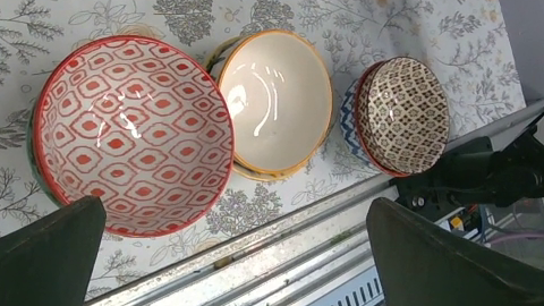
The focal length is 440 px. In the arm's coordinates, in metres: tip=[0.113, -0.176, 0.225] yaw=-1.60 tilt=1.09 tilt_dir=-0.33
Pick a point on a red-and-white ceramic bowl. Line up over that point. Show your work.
Red-and-white ceramic bowl: at (133, 124)
Where the gripper would land: (119, 209)
Gap right in the picture ≈ 0.012 m
Gap up in the picture ≈ 0.058 m
Picture right, in the arm's axes = (cos(yaw), sin(yaw)) = (cos(-1.60), sin(-1.60)) = (-0.029, -1.000)
Picture up, in the arm's axes = (-sin(yaw), cos(yaw)) = (1.000, -0.029)
Move = gap right · picture right + gap up · picture up = 0.012 · (-0.029, -1.000) + 0.058 · (1.000, -0.029) = (0.058, -0.014) m
New position = tip + move = (0.113, -0.176) + (0.058, -0.014) = (0.171, -0.190) m
Distance to move = √(0.058² + (-0.014)²) = 0.060 m
Lined up before moving (within 0.02 m)? 0.060 ≥ 0.02, so no
